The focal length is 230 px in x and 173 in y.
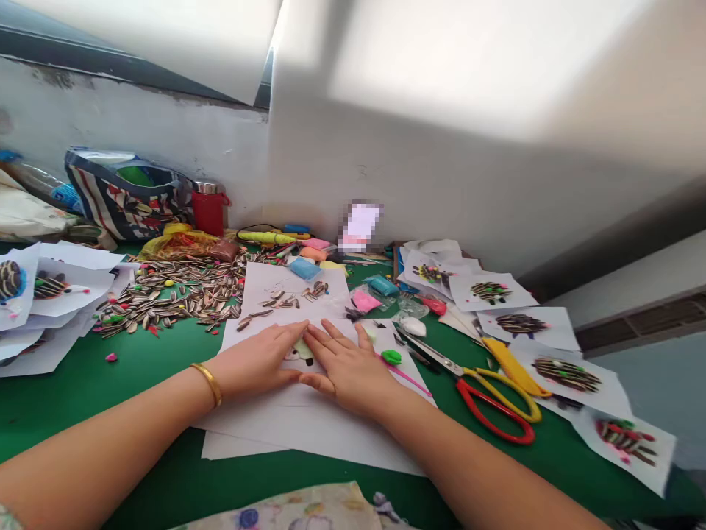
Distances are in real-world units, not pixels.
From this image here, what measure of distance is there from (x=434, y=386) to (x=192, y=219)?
64.2cm

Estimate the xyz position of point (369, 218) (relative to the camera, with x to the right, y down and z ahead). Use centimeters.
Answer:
(3.5, -15.0, 59.3)

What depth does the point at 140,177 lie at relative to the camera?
359mm

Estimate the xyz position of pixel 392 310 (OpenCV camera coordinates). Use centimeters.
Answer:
(7.4, 12.2, 49.8)

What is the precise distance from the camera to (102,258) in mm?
314

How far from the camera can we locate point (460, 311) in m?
0.542

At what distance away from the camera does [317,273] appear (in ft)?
1.617

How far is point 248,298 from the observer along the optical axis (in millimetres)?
390

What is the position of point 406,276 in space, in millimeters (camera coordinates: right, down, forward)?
(116, 37, 577)

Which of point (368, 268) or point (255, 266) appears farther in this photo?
point (368, 268)

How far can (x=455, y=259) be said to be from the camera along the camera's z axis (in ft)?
2.158

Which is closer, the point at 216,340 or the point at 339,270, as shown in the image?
the point at 216,340

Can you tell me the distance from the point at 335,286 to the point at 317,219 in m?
0.260

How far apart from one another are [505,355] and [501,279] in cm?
21.5

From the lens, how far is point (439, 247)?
0.653 meters

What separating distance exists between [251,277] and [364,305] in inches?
8.96

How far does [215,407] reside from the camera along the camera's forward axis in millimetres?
224

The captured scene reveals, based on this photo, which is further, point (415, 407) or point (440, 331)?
point (440, 331)

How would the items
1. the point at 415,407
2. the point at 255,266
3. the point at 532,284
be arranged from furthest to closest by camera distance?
the point at 532,284
the point at 255,266
the point at 415,407

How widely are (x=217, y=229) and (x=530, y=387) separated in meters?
0.707

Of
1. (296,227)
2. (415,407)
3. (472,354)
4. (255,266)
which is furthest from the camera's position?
(296,227)

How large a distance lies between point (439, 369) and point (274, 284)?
0.335m

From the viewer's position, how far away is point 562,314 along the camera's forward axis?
52.9cm
